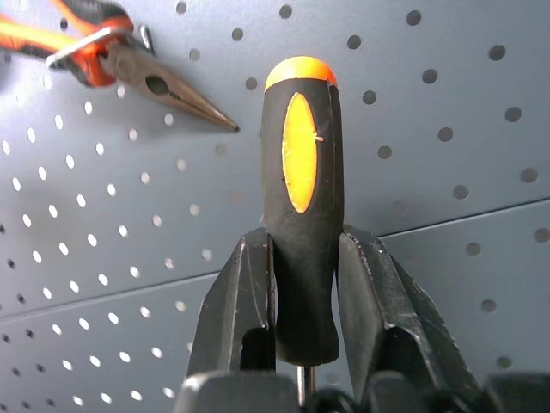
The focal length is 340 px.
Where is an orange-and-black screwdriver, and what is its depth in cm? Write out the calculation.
Position in the image: (299, 197)
Endpoints: (266, 230), (341, 229)
Size in the image = √((341 - 266)² + (230 - 229)²) = 75 px
True size ≈ 2.0 cm
Distance = focal length × true size / size in the image = 340 × 2.0 / 75 = 9.1 cm
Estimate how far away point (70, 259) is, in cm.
20.6
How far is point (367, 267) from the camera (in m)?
0.075
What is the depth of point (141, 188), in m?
0.191
